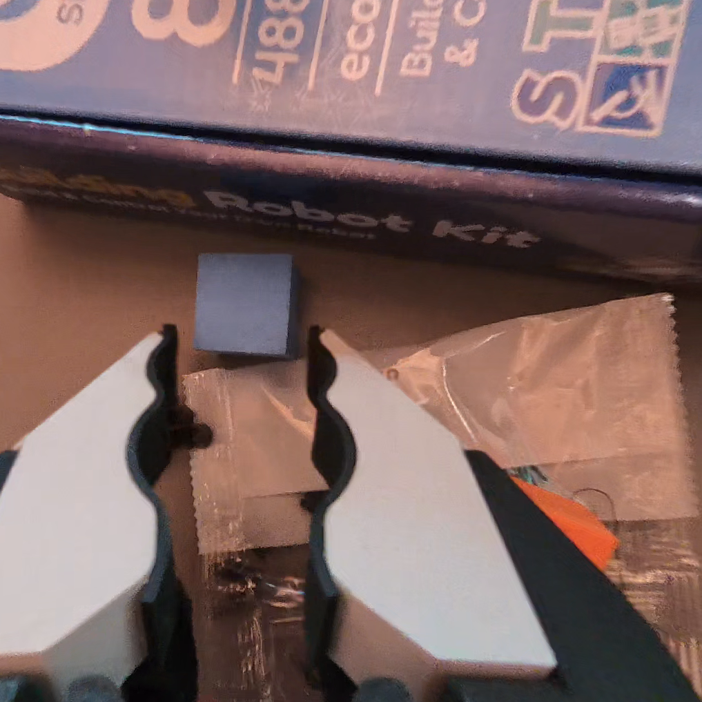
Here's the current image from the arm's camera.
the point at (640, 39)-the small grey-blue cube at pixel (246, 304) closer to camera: point at (640, 39)
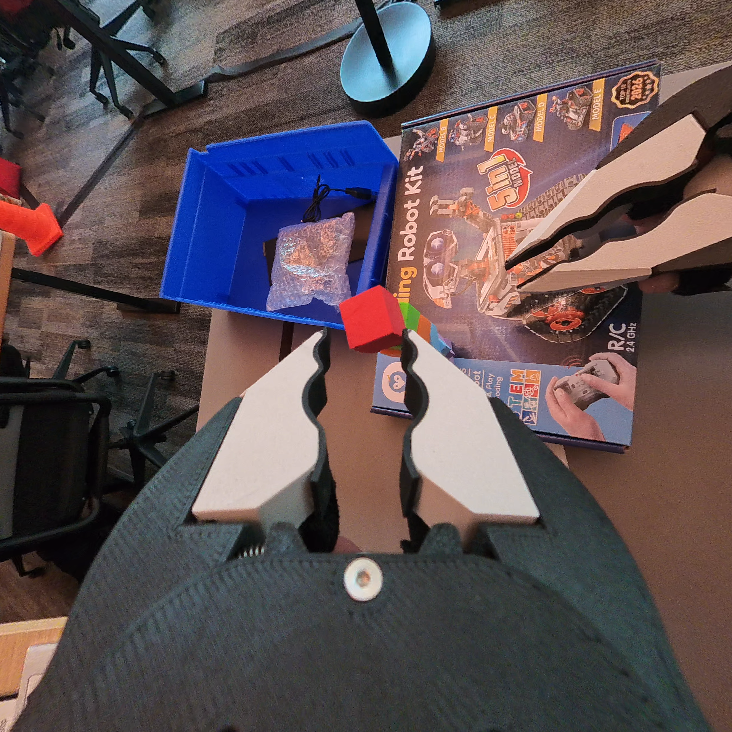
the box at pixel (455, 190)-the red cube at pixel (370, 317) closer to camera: red cube
